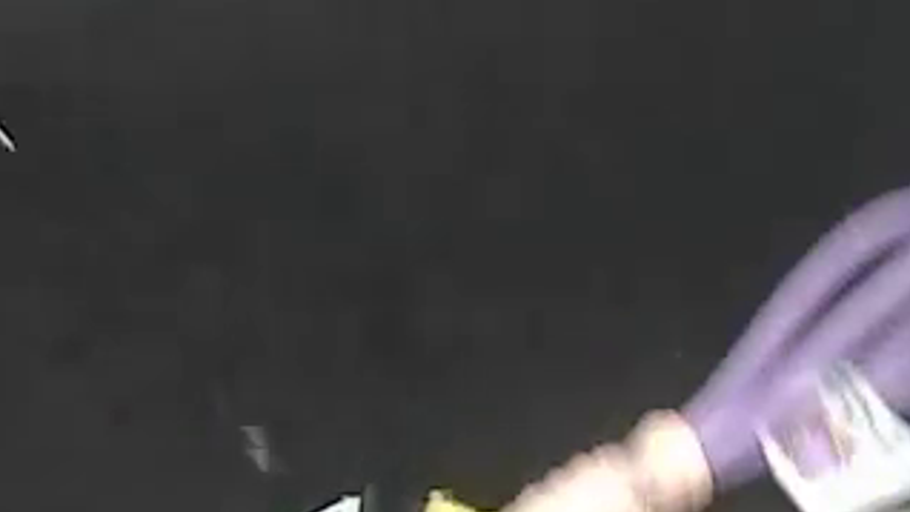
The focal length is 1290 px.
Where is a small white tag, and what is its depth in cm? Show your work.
Location: (851, 441)
Edges: (810, 400), (890, 509)
Size in the image = sqrt((890 - 810)**2 + (509 - 400)**2) = 135 px
Real size ~ 2.6 cm
Depth = focal length * real size / size in the image = 1290 * 2.6 / 135 = 24.8 cm
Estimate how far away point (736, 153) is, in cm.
29.6
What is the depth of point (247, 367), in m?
0.258
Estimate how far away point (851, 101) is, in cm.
30.8
